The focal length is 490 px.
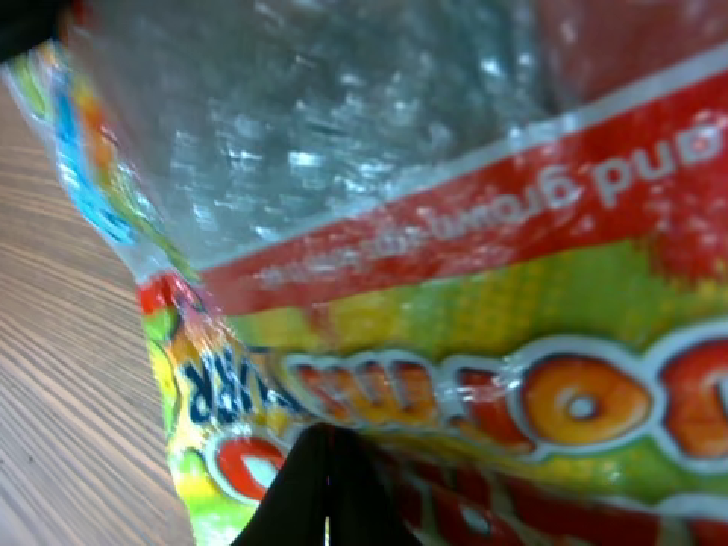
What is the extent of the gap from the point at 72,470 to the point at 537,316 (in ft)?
0.637

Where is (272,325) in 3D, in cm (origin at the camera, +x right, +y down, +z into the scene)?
(-1.7, 1.0, 9.0)

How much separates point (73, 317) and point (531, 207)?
147mm

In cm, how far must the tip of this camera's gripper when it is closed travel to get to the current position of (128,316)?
7.4

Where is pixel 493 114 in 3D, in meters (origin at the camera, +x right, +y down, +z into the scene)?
(0.016, -0.020, 0.062)

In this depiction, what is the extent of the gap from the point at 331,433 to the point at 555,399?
4.0 centimetres

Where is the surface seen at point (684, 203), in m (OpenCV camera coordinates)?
(0.035, -0.008, 0.055)

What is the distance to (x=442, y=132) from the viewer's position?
6.5cm

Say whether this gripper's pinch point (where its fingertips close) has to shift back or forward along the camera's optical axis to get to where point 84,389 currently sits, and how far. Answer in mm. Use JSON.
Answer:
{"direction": "forward", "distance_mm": 65}

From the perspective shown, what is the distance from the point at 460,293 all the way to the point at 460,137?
0.070ft

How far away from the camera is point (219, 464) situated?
116 millimetres

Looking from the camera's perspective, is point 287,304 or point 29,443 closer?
point 287,304

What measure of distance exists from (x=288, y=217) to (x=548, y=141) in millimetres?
41

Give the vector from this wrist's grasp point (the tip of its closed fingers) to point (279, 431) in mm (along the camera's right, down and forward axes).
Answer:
(-11, -2, 6)

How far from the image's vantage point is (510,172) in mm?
63

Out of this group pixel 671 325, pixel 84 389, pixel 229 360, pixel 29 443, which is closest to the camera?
pixel 671 325

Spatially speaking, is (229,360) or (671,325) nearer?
(671,325)

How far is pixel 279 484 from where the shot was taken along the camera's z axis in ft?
0.224

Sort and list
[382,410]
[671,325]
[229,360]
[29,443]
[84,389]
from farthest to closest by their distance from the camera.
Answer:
[29,443]
[84,389]
[229,360]
[382,410]
[671,325]

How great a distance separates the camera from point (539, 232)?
63 mm

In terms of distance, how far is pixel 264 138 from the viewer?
0.080 meters

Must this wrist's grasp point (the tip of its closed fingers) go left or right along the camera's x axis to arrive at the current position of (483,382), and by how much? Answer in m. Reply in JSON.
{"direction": "right", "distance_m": 0.024}

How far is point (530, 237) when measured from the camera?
0.209 ft

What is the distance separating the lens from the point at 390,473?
8.8 cm

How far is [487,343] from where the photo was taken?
0.070 metres

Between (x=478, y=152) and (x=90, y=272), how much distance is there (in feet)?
0.401

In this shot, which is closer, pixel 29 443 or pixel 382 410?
pixel 382 410
